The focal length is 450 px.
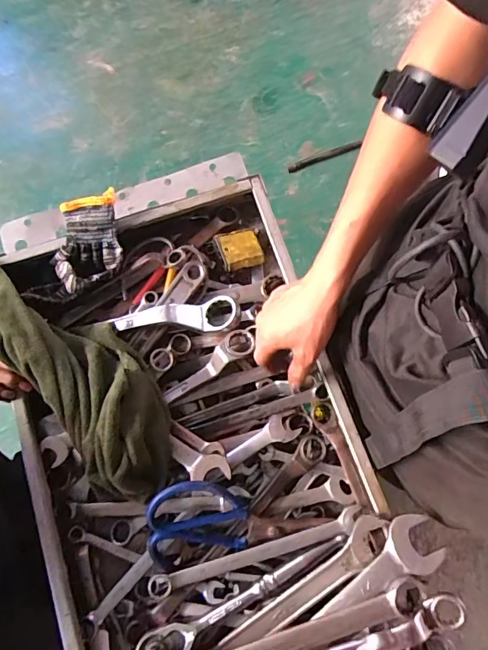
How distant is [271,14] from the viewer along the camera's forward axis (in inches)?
67.33

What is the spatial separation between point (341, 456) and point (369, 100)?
146.8 cm

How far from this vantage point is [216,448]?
1.596 feet

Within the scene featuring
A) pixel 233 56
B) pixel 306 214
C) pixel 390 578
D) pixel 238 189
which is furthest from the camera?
pixel 233 56

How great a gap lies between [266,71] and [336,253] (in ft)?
4.82

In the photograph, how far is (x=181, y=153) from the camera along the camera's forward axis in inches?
59.39

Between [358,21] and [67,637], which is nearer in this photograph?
[67,637]

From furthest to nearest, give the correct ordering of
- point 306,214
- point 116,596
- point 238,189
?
1. point 306,214
2. point 238,189
3. point 116,596

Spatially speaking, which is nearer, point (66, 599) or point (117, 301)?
point (66, 599)

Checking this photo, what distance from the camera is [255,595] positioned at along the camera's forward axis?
0.46 metres

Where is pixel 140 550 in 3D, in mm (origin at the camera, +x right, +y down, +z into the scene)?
(-114, 249, 499)

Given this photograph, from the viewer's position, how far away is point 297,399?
1.698 feet

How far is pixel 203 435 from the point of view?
51.6cm

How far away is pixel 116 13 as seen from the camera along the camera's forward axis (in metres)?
1.69

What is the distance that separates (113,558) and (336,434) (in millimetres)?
280

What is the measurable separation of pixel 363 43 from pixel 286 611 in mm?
1851

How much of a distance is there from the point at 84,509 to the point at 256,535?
193mm

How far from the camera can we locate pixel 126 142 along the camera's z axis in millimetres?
1511

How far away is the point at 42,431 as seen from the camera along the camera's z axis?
505 millimetres

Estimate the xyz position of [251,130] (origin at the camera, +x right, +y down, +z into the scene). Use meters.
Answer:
(0.027, -0.664, 1.540)

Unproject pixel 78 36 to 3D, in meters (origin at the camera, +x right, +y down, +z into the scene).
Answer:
(-0.601, -1.047, 1.641)

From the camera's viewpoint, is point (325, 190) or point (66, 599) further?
point (325, 190)

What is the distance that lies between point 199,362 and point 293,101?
1.35m
